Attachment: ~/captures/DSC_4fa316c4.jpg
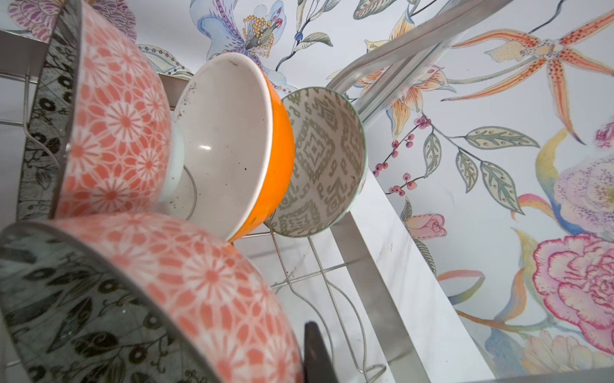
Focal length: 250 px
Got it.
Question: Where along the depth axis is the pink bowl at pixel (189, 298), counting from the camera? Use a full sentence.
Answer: From the lens, the pink bowl at pixel (189, 298) is about 5.4cm away.

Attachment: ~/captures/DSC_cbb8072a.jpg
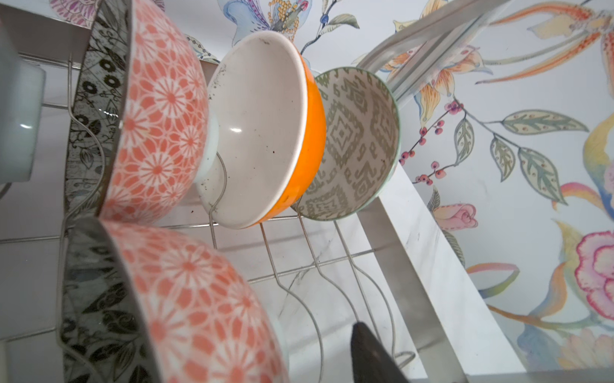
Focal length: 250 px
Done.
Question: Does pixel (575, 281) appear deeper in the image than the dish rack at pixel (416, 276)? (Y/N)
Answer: Y

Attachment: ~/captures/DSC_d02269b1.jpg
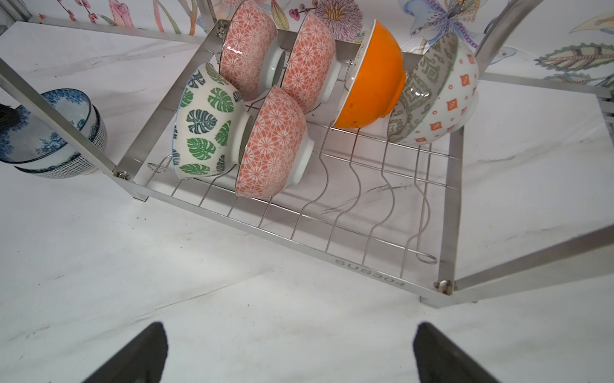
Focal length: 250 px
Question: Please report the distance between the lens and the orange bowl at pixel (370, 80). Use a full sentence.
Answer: The distance between the lens and the orange bowl at pixel (370, 80) is 26.2cm.

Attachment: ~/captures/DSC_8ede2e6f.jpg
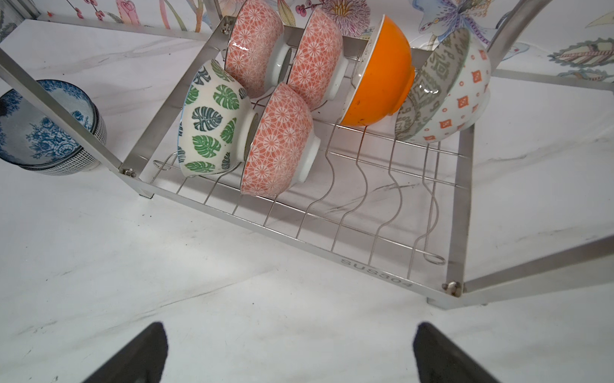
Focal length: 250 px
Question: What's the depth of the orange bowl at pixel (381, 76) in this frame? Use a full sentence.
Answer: The distance between the lens and the orange bowl at pixel (381, 76) is 25.9cm.

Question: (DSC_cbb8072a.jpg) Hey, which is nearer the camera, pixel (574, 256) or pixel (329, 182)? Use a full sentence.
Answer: In the depth comparison of pixel (574, 256) and pixel (329, 182), the closer one is pixel (329, 182).

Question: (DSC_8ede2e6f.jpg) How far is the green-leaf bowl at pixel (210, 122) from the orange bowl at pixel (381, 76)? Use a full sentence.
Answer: Measured in 3D, the distance from the green-leaf bowl at pixel (210, 122) to the orange bowl at pixel (381, 76) is 17.2cm.

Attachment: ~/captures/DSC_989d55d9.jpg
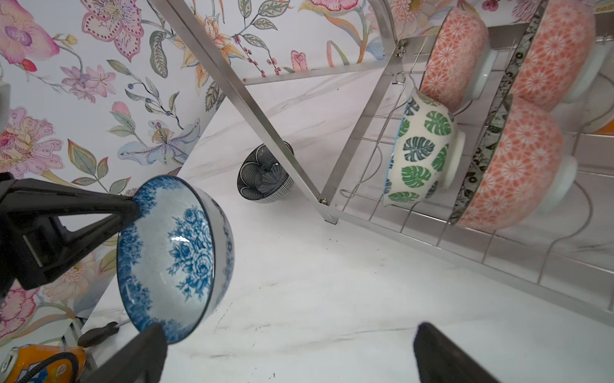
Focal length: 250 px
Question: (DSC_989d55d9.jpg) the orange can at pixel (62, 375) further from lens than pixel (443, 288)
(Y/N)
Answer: Y

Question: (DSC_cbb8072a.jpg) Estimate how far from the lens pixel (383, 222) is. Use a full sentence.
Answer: The distance from the camera to pixel (383, 222) is 23.5cm.

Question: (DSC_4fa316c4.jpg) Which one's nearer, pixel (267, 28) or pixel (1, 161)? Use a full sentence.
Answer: Between pixel (267, 28) and pixel (1, 161), the one that comes first in depth is pixel (1, 161).

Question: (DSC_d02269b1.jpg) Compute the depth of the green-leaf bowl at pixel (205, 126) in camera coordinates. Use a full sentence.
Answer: The camera is separated from the green-leaf bowl at pixel (205, 126) by 22.9cm.

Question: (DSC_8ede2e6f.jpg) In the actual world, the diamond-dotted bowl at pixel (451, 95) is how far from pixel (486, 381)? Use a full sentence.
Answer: The straight-line distance between the diamond-dotted bowl at pixel (451, 95) and pixel (486, 381) is 23.3cm.

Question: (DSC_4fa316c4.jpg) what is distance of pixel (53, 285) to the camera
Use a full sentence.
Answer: By my estimate, pixel (53, 285) is 8.5cm from the camera.

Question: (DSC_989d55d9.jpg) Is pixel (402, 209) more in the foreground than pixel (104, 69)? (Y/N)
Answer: Y

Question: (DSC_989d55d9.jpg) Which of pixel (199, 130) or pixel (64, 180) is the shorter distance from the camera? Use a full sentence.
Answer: Of pixel (64, 180) and pixel (199, 130), the one nearer the lens is pixel (64, 180).

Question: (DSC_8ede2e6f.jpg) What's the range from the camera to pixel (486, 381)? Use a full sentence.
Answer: The distance from the camera to pixel (486, 381) comes out to 6.9cm.

